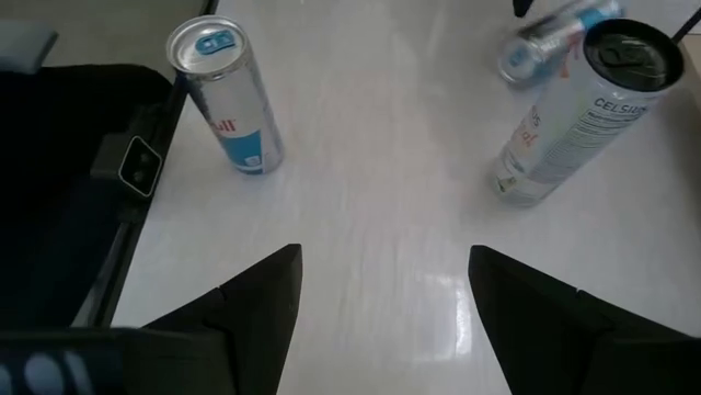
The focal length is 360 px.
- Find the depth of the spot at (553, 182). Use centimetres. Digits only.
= 28.1
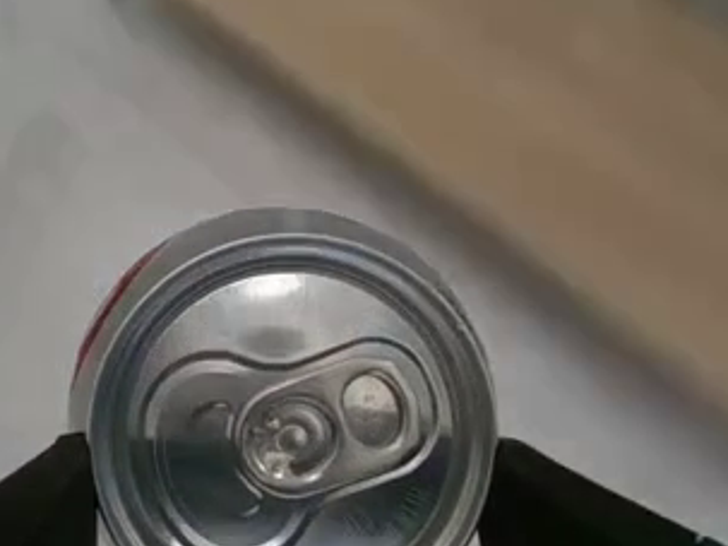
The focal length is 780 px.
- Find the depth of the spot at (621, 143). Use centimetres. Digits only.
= 34.1
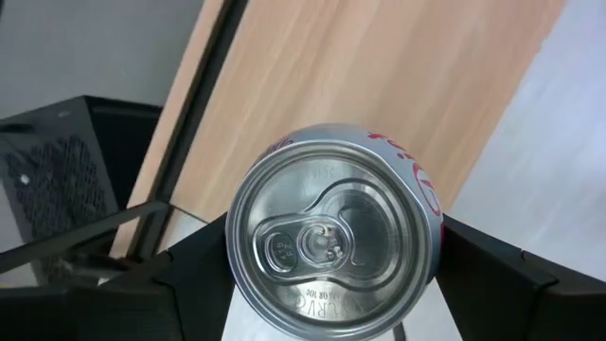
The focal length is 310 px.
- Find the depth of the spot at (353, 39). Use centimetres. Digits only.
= 21.1
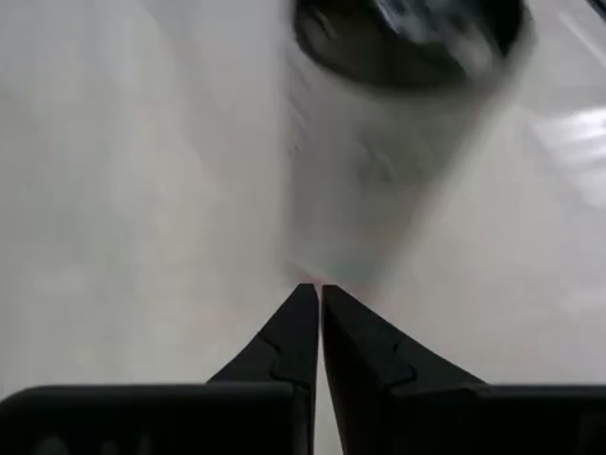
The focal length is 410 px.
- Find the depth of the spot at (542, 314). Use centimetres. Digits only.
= 25.5
